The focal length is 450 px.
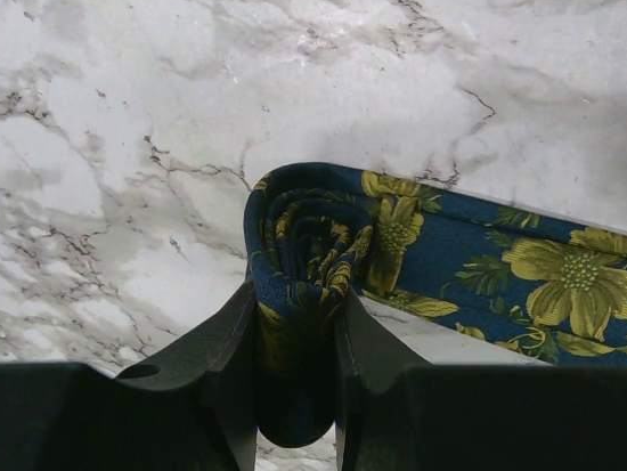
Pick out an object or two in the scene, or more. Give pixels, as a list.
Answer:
- tie (521,282)

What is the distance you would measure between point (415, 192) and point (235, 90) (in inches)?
3.57

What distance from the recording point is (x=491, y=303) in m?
0.176

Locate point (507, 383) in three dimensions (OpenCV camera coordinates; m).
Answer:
(0.015, 0.011, 0.033)

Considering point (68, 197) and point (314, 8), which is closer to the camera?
point (314, 8)

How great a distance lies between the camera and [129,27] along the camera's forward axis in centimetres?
20.5

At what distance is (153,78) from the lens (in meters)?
0.209

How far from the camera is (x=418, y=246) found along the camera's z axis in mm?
180

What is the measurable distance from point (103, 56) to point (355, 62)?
0.126 metres

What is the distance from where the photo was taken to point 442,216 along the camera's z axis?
6.89 inches

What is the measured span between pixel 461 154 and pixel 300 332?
0.100m

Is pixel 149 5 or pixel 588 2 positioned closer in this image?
pixel 588 2

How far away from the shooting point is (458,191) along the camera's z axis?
0.582 ft

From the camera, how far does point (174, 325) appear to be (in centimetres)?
25.0

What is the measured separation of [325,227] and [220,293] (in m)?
0.082

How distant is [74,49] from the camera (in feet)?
0.718

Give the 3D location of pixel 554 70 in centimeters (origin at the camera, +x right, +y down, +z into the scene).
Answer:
(8.5, -5.8, 15.4)

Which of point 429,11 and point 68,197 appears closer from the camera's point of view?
point 429,11
